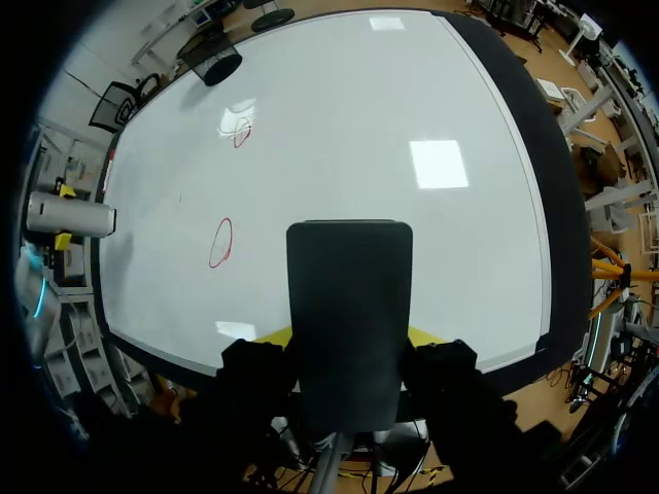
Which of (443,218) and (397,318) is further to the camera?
(443,218)

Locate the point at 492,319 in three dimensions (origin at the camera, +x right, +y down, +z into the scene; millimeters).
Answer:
(150, 72, 173)

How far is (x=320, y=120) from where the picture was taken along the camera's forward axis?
0.21 meters

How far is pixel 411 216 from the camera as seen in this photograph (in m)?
0.19

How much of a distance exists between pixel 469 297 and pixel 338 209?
5.96 inches

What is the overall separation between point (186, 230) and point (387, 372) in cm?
27.7

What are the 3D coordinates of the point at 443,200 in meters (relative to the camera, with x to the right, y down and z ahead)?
(0.094, -0.045, 0.187)

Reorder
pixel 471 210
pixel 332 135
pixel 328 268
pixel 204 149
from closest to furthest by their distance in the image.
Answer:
pixel 328 268 < pixel 471 210 < pixel 332 135 < pixel 204 149

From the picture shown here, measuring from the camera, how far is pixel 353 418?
0.271 ft

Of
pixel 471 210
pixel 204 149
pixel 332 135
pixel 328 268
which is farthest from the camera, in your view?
pixel 204 149

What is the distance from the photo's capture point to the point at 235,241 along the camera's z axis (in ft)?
0.70

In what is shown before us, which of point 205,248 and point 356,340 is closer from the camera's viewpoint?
point 356,340

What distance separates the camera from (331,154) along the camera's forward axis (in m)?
0.20

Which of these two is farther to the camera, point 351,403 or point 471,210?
point 471,210

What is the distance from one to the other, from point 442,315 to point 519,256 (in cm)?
10.6

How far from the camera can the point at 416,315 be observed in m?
0.18

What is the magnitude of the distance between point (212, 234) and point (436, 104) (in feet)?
0.98

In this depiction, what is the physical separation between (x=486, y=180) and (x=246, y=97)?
32.2 cm

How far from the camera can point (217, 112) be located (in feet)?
0.77

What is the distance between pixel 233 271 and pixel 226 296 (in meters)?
0.03

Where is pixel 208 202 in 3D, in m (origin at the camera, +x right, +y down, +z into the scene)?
(-0.165, -0.056, 0.224)

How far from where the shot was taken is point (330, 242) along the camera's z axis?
0.08 meters

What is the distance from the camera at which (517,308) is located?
168mm
